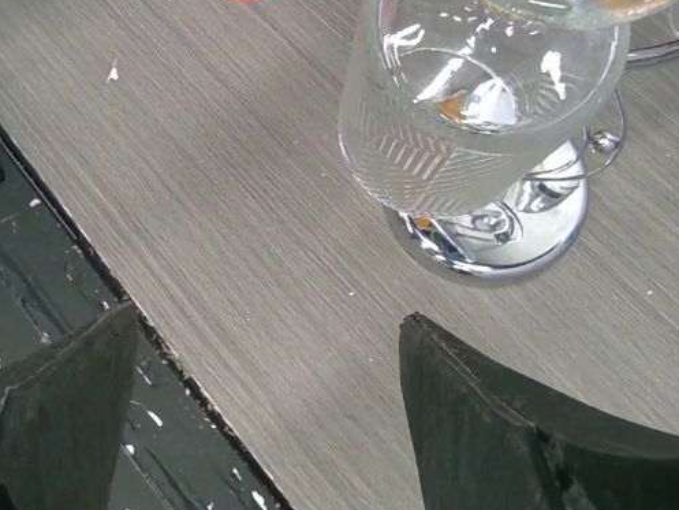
the point at x=101, y=248 observed depth: 44 centimeters
estimated 3D distance, the point at x=101, y=248 to the point at x=306, y=67: 22 centimeters
Euclidean distance the point at x=631, y=219 to the point at x=630, y=397: 13 centimeters
the point at x=372, y=290 camera distance: 44 centimeters
